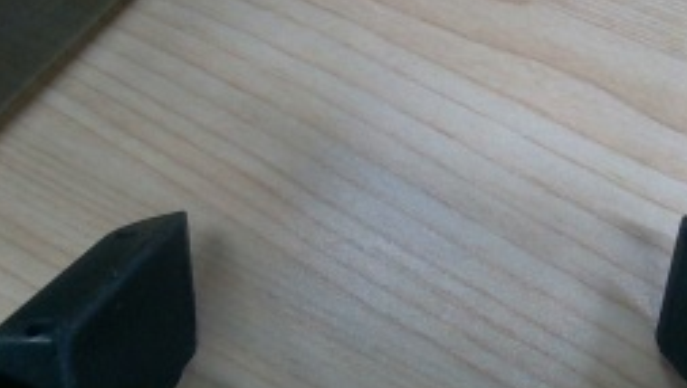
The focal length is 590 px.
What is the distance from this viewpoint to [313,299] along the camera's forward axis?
4.08 inches

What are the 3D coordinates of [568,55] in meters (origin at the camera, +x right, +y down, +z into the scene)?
(0.050, -0.031, 0.130)

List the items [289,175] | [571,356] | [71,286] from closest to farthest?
[71,286]
[571,356]
[289,175]

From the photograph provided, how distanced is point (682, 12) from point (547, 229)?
6.9 centimetres

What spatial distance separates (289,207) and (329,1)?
2.19 inches

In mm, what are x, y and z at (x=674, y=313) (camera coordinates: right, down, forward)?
(50, 18, 85)

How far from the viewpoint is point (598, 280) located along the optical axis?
0.338 ft

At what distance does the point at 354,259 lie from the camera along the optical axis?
107 mm

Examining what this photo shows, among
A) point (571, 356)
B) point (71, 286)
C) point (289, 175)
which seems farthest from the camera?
point (289, 175)

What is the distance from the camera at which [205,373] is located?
0.321 ft

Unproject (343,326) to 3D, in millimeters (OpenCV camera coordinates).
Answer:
(0, 23, 101)

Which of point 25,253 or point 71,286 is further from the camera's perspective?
point 25,253

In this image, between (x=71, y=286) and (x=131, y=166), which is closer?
(x=71, y=286)

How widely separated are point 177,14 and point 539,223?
0.094 metres

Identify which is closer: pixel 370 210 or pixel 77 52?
pixel 370 210

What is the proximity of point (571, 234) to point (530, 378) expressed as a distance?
0.029 meters

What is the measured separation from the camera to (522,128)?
120mm

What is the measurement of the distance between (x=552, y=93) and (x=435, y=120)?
2.6 cm

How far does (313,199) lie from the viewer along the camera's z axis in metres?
0.114

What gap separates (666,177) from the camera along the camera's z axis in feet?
0.371

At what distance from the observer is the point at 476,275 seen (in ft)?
0.343

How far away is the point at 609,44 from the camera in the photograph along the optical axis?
13.1cm

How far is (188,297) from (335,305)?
0.025 m
